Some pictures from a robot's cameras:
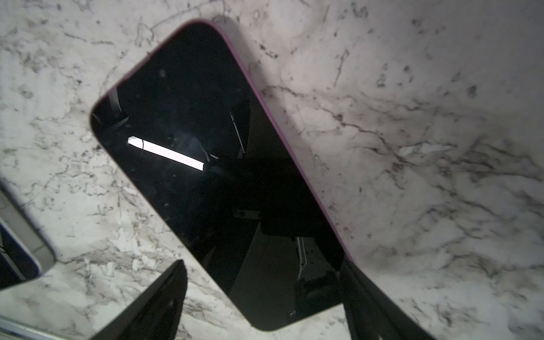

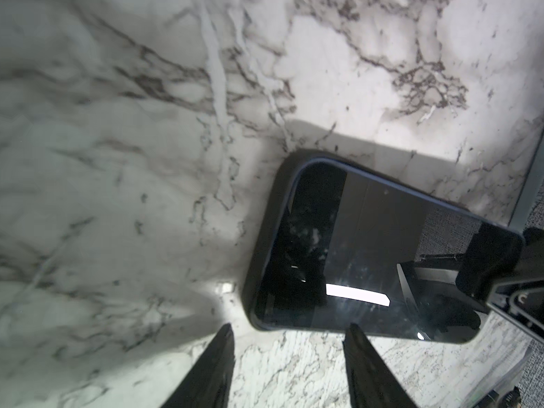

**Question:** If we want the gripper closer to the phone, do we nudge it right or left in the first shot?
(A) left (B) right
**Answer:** (A) left

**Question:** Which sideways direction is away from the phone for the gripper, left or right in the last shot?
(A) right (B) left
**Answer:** (B) left

